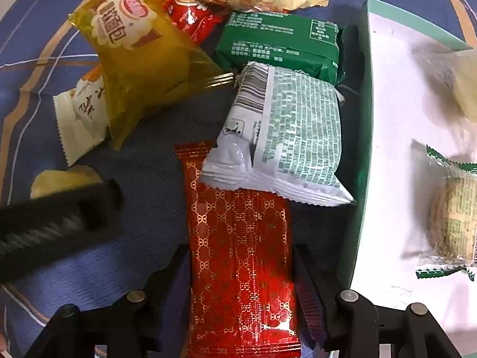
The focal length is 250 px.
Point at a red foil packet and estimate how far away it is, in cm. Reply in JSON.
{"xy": [242, 304], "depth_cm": 10.2}
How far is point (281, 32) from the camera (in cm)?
11.8
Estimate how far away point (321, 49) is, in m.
0.12
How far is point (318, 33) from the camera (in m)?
0.12
